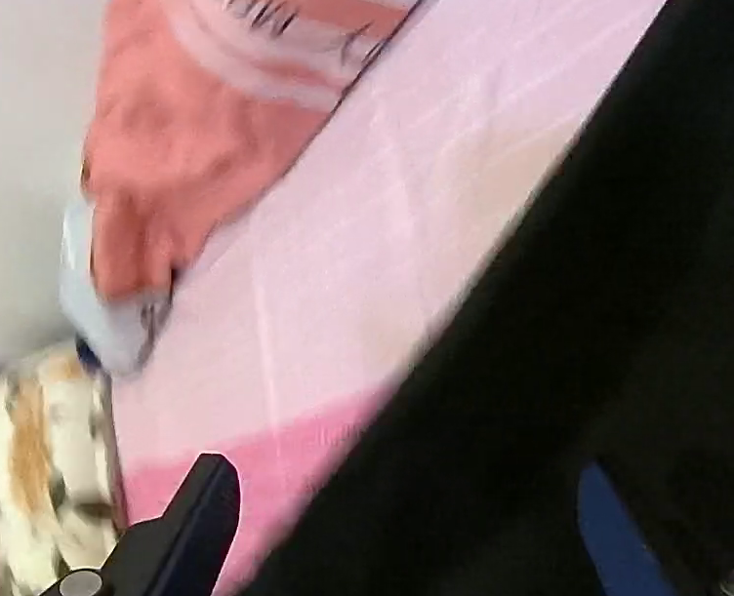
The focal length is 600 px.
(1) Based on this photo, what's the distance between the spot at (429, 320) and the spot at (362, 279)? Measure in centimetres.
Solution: About 5.2 centimetres.
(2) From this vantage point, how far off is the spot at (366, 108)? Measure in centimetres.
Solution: Approximately 29.2 centimetres.
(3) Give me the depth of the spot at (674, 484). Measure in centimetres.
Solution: Somewhere near 13.3 centimetres.
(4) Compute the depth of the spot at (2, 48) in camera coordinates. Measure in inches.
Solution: Roughly 16.5 inches.
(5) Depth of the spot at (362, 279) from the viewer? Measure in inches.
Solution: About 11.2 inches from the camera.
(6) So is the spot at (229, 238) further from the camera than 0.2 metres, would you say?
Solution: yes
